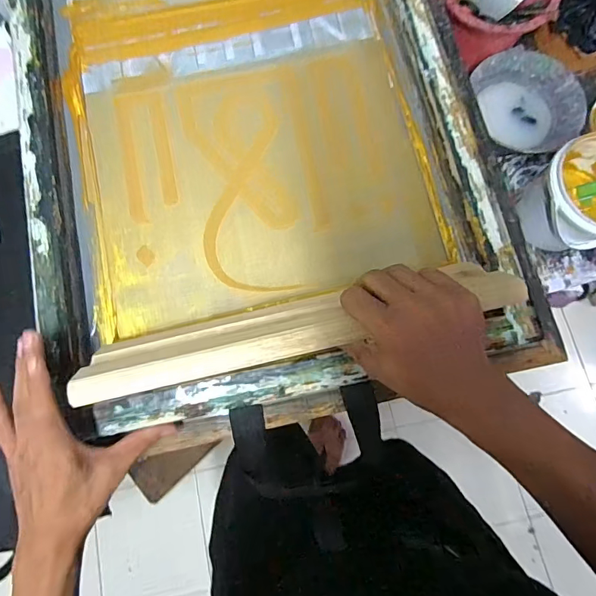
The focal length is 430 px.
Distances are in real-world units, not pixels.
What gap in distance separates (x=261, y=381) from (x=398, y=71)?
0.378 metres

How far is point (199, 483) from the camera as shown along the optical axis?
4.125 feet

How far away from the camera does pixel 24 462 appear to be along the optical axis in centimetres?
34.9

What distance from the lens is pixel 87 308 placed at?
43.3cm

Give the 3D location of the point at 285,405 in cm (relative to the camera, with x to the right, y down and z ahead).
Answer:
(-1.4, 10.4, 44.0)

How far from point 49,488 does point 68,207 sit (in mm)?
267

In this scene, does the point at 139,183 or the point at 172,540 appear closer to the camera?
the point at 139,183

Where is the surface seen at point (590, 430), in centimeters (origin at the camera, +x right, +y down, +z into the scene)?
(82.0, 36.4, 132.3)

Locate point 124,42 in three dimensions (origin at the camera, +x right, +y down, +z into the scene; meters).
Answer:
(-0.206, -0.303, 0.467)

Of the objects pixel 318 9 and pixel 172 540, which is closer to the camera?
pixel 318 9

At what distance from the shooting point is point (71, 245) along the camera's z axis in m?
0.431

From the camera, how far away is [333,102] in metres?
0.469

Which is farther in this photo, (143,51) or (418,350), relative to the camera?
(143,51)

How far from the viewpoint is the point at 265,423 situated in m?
0.435

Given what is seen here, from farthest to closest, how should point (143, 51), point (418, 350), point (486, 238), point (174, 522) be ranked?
point (174, 522), point (143, 51), point (486, 238), point (418, 350)

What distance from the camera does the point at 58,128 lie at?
447mm

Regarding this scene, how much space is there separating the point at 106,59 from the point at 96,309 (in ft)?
0.958

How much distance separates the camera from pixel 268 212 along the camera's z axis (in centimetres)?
45.3

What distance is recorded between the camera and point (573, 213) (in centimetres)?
50.6

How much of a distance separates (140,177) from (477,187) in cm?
35.1

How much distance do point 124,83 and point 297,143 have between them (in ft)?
0.702

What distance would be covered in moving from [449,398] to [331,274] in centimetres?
17.3

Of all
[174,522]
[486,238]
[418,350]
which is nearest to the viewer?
[418,350]
